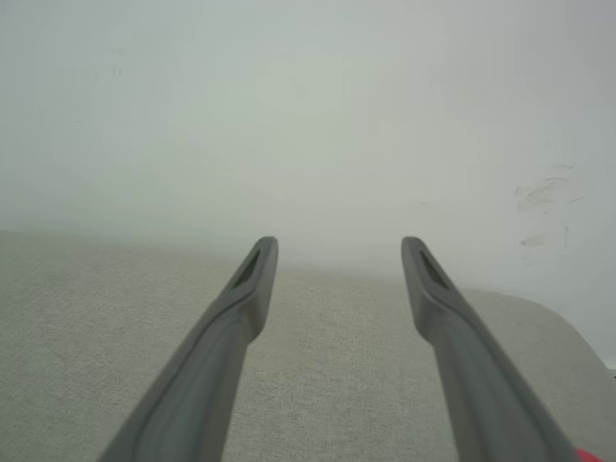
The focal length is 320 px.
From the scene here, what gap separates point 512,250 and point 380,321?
34.8cm

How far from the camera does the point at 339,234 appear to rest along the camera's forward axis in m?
0.602

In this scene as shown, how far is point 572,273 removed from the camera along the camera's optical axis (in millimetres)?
546

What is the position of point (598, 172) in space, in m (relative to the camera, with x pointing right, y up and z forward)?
(0.473, 0.096, 0.459)

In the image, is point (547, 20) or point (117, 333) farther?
point (547, 20)

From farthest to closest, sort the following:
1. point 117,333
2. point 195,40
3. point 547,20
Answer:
point 195,40 → point 547,20 → point 117,333

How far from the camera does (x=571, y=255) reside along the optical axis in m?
0.531

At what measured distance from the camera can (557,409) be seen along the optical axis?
27.7 cm

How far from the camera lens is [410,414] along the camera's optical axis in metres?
0.272

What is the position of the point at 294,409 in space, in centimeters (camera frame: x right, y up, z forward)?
(-1.2, -15.6, 27.5)

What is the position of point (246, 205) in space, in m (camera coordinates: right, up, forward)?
(-0.117, 0.050, 0.611)

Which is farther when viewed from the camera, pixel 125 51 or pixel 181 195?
pixel 181 195

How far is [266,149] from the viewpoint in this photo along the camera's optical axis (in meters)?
0.553

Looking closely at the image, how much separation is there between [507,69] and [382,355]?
1.437 ft

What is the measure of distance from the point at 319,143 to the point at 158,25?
308 millimetres

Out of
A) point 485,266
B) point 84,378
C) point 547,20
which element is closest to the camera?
point 84,378

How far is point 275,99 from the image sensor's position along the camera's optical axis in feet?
1.682

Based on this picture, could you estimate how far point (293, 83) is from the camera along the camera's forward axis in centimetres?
49.5

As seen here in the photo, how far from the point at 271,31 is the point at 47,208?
0.618m

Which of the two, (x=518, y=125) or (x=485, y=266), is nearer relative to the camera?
(x=518, y=125)

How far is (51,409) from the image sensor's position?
0.273m

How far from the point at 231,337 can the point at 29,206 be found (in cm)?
88.2

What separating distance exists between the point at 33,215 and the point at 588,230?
3.717ft
